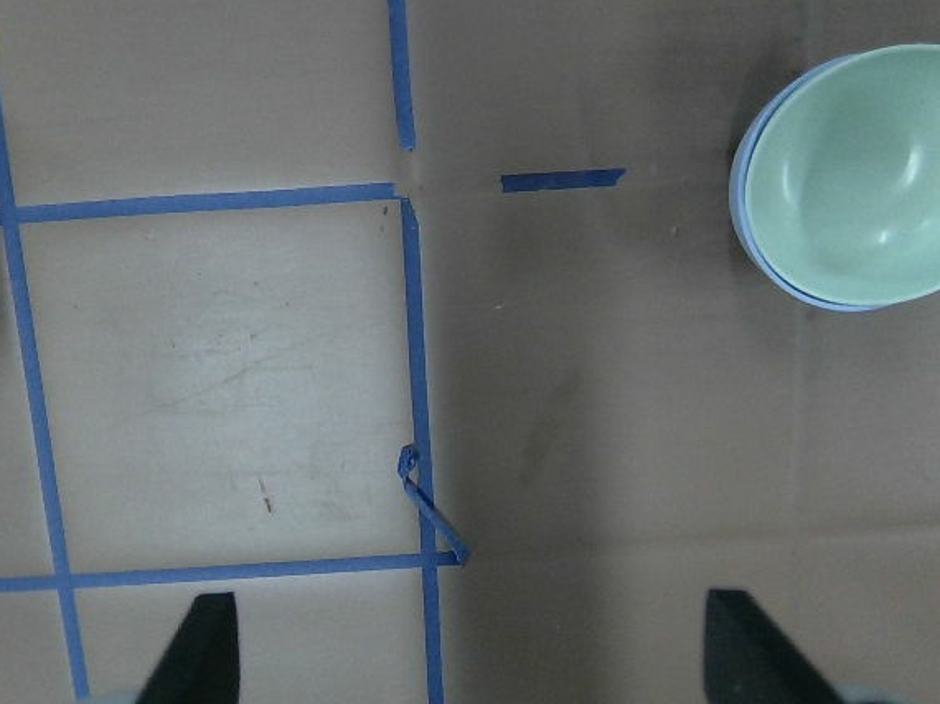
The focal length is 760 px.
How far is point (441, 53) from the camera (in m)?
0.442
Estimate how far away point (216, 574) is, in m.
0.500
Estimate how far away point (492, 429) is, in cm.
48.3
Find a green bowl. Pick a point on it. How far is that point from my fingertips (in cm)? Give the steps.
Where the fingertips would meet: at (475, 598), depth: about 16.0 cm
Green bowl: at (843, 180), depth: about 44.1 cm
Ahead = object depth - fingertip depth = 44.1 - 16.0 = 28.1 cm
Right of the fingertips: about 23.4 cm
Down from the fingertips: about -14.0 cm
Total distance = sqrt(ahead^2 + right^2 + down^2) = sqrt(28.1^2 + 23.4^2 + (-14.0)^2) = 39.2 cm
